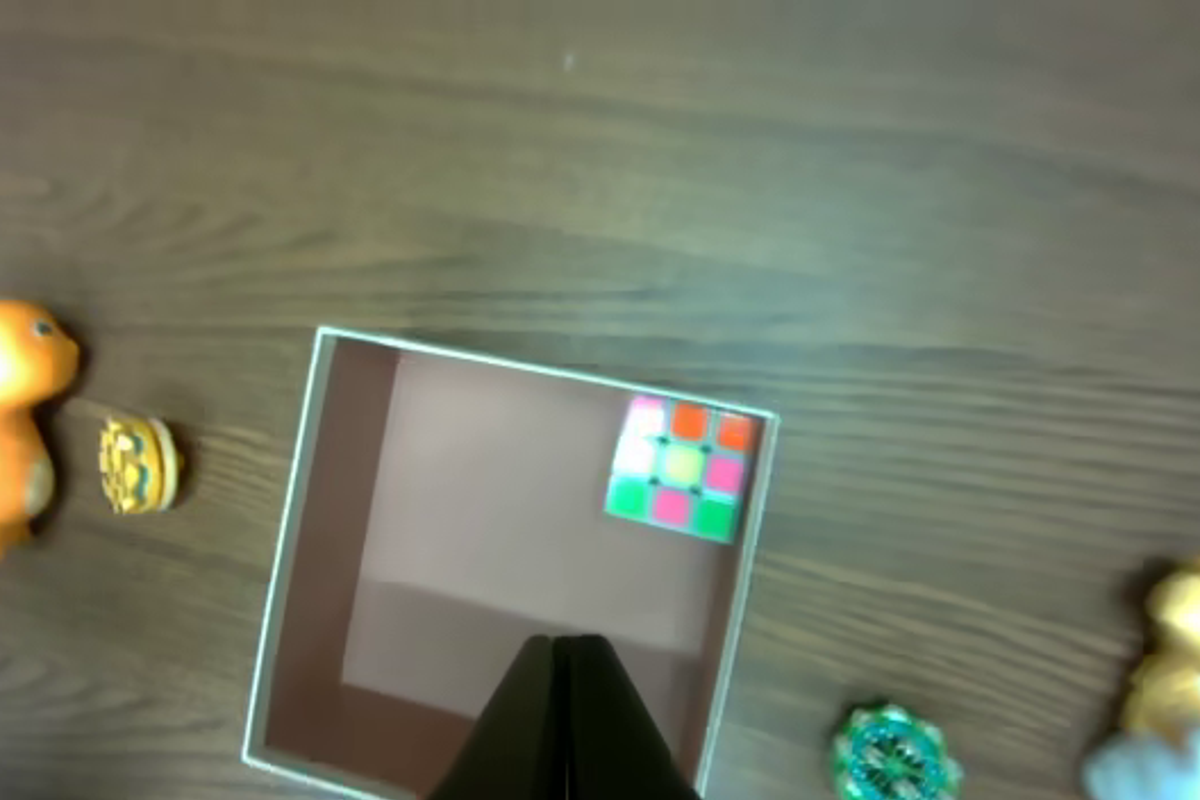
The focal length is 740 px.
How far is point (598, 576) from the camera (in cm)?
38.1
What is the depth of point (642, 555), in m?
0.38
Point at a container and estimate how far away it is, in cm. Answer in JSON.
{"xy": [289, 594], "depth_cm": 32.3}
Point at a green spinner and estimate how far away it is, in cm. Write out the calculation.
Pixel: (892, 757)
Edge pixels: (830, 759), (955, 759)
Size in pixels = 955 - 830 = 125 px
Physical size: about 5.3 cm
Distance from the camera = focal length * physical size / size in pixels = 740 * 5.3 / 125 = 31.4 cm
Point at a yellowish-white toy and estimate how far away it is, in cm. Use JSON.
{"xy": [1198, 669], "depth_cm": 30.2}
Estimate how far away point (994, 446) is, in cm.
35.1
